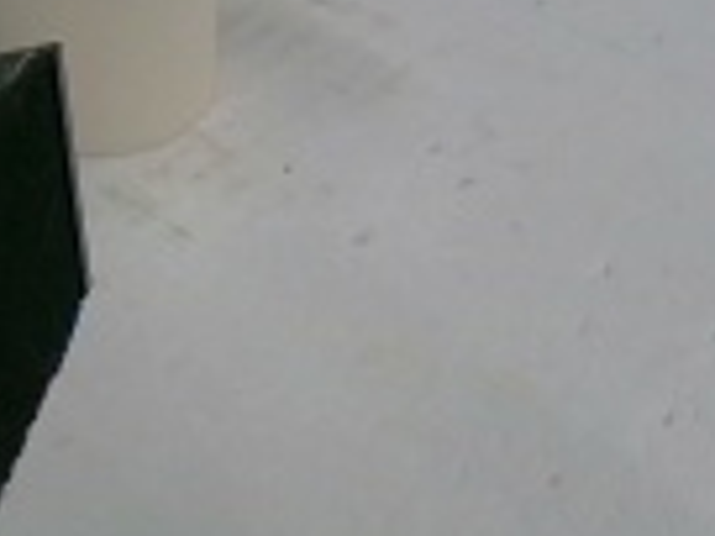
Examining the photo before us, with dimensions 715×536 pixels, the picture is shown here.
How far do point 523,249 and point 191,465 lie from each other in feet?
0.297

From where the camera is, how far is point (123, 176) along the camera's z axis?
0.926 feet

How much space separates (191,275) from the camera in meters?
0.257

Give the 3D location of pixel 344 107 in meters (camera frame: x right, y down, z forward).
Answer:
(-0.003, -0.043, 0.302)

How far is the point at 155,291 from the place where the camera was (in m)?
0.254

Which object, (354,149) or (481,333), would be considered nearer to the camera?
(481,333)

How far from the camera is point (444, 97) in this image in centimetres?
30.4

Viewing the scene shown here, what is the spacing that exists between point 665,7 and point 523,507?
18.5 centimetres

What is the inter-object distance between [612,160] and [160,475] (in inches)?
5.42

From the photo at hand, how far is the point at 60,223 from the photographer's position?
0.108 metres

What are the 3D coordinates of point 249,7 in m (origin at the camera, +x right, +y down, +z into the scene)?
(-0.032, -0.078, 0.339)

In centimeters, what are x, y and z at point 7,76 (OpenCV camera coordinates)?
(-3.0, -1.6, 9.7)

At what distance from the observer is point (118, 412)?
0.230 meters

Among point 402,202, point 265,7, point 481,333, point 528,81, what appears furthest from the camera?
point 265,7

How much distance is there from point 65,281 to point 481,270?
158 millimetres

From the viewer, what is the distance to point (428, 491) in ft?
0.707

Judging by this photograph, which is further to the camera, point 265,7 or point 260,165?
point 265,7

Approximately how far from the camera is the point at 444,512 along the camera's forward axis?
212 mm

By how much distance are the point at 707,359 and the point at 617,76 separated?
0.103 meters

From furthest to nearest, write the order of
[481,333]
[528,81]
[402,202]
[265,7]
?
[265,7] → [528,81] → [402,202] → [481,333]

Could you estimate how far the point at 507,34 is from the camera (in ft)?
1.072
